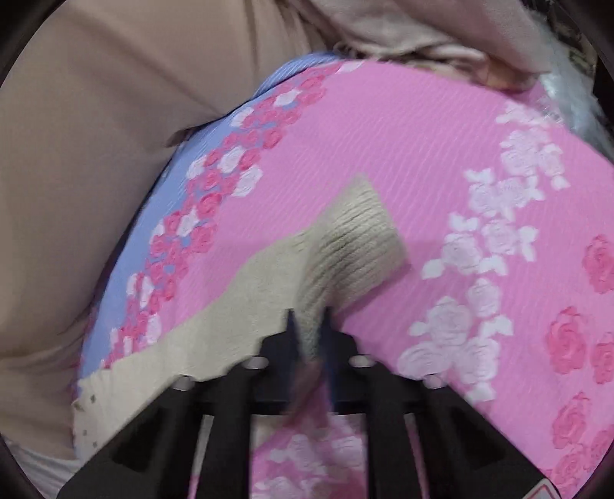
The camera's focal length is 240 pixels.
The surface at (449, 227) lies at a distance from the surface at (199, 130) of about 0.354 m.
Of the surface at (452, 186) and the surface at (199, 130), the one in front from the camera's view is the surface at (452, 186).
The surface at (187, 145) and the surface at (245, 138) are 0.132 m apart.
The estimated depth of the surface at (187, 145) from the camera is 0.293 m.
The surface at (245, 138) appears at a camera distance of 0.232 m.
